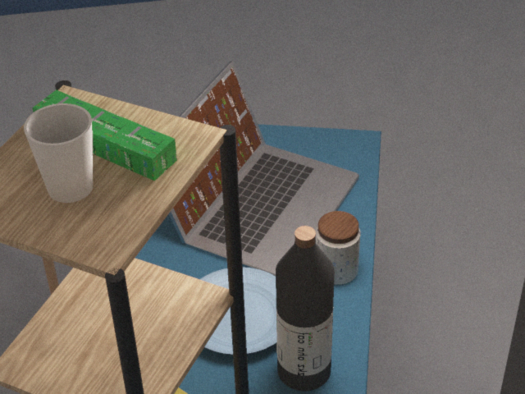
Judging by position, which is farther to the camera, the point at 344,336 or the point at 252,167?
the point at 252,167

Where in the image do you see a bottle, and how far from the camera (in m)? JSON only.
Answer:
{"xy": [304, 313], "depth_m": 1.543}

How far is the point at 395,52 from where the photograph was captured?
3.924 meters

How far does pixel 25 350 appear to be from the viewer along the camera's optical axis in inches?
53.65

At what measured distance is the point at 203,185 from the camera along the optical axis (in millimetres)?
1951

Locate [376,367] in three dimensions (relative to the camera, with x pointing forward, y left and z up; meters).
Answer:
(2.814, -0.308, -0.462)

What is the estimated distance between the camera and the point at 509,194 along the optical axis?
10.880 feet

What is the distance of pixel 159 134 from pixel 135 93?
2623mm

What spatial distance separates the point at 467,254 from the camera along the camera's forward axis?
10.243 feet

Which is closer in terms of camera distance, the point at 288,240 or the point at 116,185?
the point at 116,185

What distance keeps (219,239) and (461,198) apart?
1.571 meters

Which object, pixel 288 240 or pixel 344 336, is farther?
pixel 288 240

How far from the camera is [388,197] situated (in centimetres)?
332.0

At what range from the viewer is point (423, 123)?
3598mm

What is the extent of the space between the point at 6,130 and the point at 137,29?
74.2cm

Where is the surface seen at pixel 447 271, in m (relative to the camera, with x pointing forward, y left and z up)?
(3.074, -0.548, -0.220)

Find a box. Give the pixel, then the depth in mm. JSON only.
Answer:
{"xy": [123, 139], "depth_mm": 1179}

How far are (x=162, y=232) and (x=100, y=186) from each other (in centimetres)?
78.1

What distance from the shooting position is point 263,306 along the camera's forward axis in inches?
70.84
